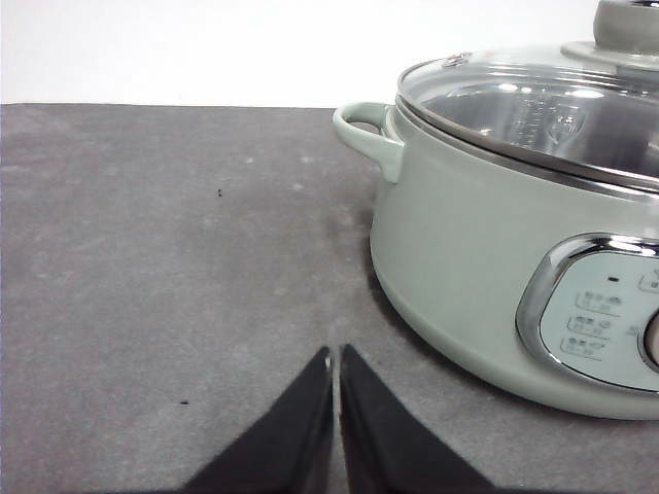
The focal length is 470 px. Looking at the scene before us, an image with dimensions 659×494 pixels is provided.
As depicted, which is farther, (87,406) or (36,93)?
(36,93)

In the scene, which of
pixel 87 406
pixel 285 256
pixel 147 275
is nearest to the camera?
pixel 87 406

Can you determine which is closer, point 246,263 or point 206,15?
point 246,263

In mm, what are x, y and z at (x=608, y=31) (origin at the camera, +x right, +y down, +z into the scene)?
(137, -111, 243)

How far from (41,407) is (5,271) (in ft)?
0.464

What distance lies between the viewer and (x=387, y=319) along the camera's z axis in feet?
1.038

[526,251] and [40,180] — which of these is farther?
[40,180]

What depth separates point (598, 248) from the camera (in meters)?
0.184

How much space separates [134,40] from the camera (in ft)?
2.066

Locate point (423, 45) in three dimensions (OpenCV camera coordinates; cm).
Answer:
(12.0, -29.8, 69.8)

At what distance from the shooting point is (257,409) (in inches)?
9.84

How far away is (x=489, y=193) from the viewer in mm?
206

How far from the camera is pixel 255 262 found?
0.363 m

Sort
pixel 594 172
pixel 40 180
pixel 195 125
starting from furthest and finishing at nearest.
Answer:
1. pixel 195 125
2. pixel 40 180
3. pixel 594 172

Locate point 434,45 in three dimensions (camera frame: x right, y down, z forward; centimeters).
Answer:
(13.6, -29.9, 70.1)

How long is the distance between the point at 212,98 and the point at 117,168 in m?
0.244

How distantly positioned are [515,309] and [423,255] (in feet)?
0.180

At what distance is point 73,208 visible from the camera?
0.415 m

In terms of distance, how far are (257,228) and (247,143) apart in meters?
0.206

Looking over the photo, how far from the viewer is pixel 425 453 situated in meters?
0.065

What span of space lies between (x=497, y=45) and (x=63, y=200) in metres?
0.626

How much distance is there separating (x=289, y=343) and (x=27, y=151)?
0.416 metres

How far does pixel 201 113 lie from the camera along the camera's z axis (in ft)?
2.160
